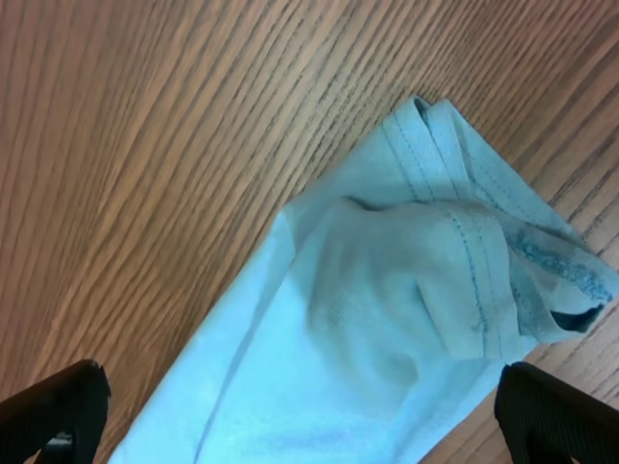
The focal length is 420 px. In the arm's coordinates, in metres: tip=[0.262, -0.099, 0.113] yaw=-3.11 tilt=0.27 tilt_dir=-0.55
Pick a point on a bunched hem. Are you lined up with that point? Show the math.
Bunched hem: at (459, 270)
Going straight down, the gripper lands at: (347, 262)
Offset right in the picture: about 0.043 m
Offset up in the picture: about 0.003 m
Picture right, in the arm's axes = (cos(yaw), sin(yaw)) = (cos(-3.11), sin(-3.11)) = (-1.000, -0.032)
Picture up, in the arm's axes = (-sin(yaw), cos(yaw)) = (0.032, -1.000)
Move = offset right * picture right + offset up * picture up = 0.043 * (-1.000, -0.032) + 0.003 * (0.032, -1.000) = (-0.043, -0.004) m
New position = tip + move = (0.262, -0.099) + (-0.043, -0.004) = (0.219, -0.103) m
Length of the move = sqrt((-0.043)^2 + (-0.004)^2) = 0.043 m
Lined up (within 0.02 m)? 0.043 >= 0.02, so no
